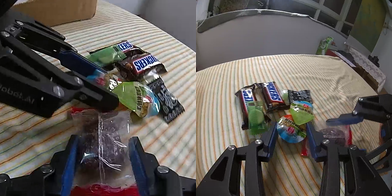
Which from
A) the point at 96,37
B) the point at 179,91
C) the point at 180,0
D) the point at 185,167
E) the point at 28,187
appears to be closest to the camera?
the point at 28,187

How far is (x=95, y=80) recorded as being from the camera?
5.95 inches

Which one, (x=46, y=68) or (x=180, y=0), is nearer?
(x=46, y=68)

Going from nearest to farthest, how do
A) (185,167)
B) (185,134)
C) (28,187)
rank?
(28,187), (185,167), (185,134)

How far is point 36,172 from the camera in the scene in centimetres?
7.0

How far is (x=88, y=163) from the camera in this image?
0.099 meters

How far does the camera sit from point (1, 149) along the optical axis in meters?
0.109

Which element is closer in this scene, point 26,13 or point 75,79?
point 75,79

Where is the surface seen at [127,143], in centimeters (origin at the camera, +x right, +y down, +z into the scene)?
(2.2, 3.4, 10.9)

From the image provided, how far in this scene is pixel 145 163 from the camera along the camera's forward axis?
0.264ft

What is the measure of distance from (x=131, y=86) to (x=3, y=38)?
119 mm

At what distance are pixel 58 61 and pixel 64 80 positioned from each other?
0.103 m

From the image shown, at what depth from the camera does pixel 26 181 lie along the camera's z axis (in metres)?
0.069

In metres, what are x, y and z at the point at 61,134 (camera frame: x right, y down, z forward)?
(-0.032, 0.031, 0.127)

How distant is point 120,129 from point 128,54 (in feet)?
0.355

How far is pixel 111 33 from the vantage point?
25.2cm

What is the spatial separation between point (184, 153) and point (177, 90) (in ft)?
0.280

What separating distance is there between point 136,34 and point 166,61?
8.2cm

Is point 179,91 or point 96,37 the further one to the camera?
point 96,37

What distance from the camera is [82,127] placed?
119mm

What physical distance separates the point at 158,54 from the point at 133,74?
9.4cm

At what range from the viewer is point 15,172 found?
0.099 metres

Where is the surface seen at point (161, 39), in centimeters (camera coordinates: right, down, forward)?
(12.3, -11.4, 26.4)
